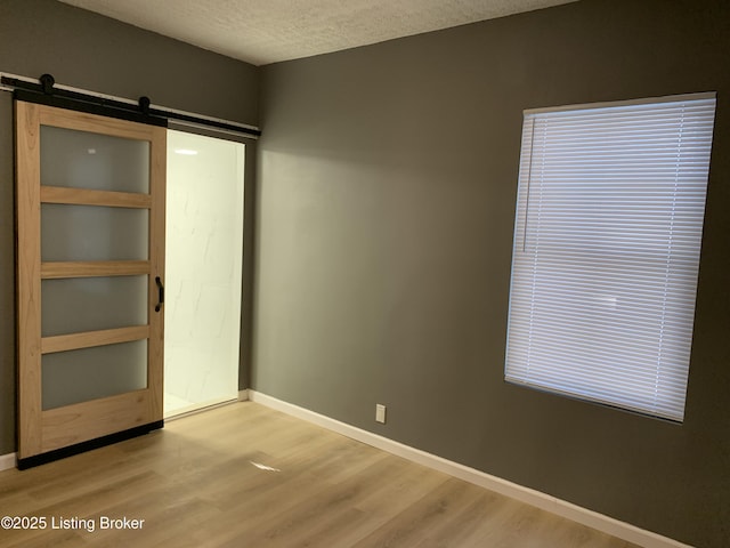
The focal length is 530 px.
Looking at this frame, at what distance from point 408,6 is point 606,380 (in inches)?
88.8

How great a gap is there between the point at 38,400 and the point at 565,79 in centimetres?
349

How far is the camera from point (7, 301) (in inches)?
119

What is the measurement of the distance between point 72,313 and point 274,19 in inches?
86.5

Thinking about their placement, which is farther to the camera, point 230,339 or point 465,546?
point 230,339

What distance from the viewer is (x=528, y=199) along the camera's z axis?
2947 mm

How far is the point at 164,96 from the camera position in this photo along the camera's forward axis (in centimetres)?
368

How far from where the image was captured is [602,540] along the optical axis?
2.64m

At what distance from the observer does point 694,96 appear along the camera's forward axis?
2420mm

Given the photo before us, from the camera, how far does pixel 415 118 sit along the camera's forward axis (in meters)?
3.38

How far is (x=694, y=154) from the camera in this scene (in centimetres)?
244

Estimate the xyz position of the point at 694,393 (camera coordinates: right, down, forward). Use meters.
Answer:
(1.53, 0.56, 2.46)

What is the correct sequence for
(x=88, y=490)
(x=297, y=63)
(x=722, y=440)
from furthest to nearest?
(x=297, y=63), (x=88, y=490), (x=722, y=440)

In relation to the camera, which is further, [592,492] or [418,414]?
[418,414]

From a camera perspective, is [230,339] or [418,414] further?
[230,339]

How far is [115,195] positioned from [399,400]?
89.6 inches

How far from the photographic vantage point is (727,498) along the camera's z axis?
2.41 metres

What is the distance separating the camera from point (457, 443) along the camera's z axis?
128 inches

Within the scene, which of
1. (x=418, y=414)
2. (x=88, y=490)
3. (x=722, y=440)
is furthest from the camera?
(x=418, y=414)

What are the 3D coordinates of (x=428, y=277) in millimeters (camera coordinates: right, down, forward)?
(402, 25, 3359)

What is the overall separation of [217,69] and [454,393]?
9.59 ft

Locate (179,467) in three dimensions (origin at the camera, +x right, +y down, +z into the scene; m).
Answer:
(-1.13, 1.18, 3.23)

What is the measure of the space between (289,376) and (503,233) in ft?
6.96
